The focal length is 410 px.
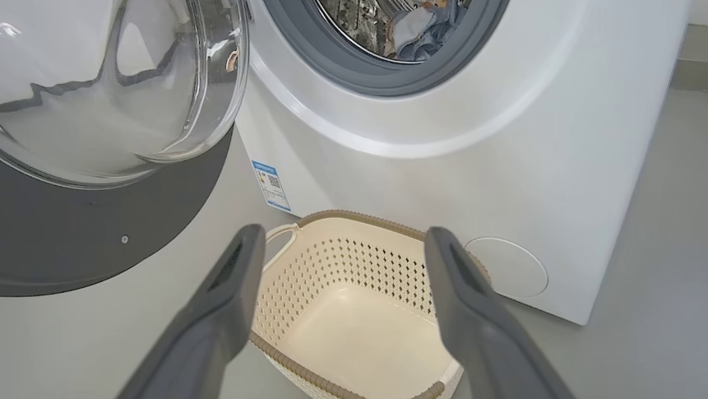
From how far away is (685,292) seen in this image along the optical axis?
1.778 feet

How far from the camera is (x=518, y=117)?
0.39 m

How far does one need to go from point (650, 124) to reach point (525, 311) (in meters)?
0.31

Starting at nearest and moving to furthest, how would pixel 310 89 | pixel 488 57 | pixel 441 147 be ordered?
pixel 488 57 → pixel 441 147 → pixel 310 89

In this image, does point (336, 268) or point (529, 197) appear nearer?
point (529, 197)

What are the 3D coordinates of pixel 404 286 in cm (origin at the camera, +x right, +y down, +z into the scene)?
(7.0, 12.0, 57.3)

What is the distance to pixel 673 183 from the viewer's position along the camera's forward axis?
69.9 cm

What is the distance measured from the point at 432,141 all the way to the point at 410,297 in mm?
226

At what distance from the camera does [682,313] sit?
1.706 ft

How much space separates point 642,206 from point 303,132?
556mm

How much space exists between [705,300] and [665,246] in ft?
0.31

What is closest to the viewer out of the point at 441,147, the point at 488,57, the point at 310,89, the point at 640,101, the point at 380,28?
the point at 640,101

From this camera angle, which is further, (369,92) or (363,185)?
(363,185)

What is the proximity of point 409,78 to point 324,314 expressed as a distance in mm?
356

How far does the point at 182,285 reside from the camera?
690 millimetres

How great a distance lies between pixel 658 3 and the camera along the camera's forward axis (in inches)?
10.79

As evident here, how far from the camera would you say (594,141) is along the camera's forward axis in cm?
35.9

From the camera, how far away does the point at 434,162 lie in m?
0.48

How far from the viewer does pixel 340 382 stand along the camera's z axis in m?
0.52

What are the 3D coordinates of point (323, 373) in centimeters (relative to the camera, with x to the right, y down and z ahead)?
(-3.9, 22.1, 52.7)

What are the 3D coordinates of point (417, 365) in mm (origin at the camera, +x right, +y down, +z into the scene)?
(78, 207, 523)

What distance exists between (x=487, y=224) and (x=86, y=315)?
2.164ft

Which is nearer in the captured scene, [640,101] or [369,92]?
[640,101]
